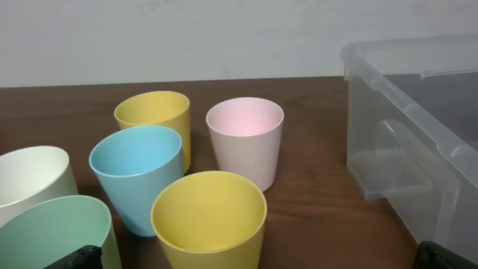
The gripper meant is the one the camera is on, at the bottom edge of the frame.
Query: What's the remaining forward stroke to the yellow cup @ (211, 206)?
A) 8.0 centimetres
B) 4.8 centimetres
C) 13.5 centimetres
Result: C
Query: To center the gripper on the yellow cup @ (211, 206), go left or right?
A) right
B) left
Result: B
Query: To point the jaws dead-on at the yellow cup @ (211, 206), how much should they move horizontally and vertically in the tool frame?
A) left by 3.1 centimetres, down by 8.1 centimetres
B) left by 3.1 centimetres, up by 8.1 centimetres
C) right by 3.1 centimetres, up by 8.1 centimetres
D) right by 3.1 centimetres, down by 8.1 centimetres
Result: A
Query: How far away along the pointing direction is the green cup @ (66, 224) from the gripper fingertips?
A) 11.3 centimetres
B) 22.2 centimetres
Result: A
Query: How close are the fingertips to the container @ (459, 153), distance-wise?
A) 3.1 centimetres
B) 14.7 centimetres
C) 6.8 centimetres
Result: B
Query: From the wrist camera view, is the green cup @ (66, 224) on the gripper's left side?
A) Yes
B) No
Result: A
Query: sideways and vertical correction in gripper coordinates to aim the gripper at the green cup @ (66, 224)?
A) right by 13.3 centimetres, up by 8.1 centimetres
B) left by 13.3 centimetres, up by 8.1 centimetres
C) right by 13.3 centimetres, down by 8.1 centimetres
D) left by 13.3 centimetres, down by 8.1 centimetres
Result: D
